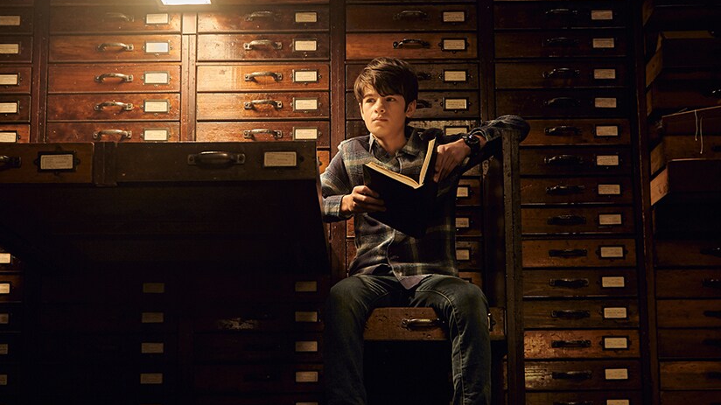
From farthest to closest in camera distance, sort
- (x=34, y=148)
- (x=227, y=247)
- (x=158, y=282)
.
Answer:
(x=158, y=282) > (x=227, y=247) > (x=34, y=148)

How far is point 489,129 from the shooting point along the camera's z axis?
2989 millimetres

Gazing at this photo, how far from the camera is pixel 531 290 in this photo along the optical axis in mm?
3790

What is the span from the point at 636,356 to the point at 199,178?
207 centimetres

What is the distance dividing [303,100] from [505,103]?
811 mm

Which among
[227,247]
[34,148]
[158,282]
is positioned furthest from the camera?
[158,282]

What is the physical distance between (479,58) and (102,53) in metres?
1.53

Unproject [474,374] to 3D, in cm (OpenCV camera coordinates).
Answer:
(31, 47, 266)

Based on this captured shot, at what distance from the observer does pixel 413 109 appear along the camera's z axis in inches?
129

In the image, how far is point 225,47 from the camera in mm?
3993

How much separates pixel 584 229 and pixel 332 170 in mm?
1177

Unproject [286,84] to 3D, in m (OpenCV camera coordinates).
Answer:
(-0.30, -0.48, 3.96)

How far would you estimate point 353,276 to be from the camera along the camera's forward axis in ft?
9.75

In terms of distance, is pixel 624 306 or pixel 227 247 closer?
pixel 227 247

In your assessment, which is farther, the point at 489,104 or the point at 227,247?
the point at 489,104

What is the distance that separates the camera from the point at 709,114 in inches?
142

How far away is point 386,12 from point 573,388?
1.66 meters

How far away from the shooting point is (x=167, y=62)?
3.99 meters

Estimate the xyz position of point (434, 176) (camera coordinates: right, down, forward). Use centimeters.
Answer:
(21, -7, 272)

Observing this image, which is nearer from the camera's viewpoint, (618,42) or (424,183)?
(424,183)

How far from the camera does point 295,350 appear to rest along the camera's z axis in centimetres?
371

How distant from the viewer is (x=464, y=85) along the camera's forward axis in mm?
3936

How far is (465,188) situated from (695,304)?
3.24 feet
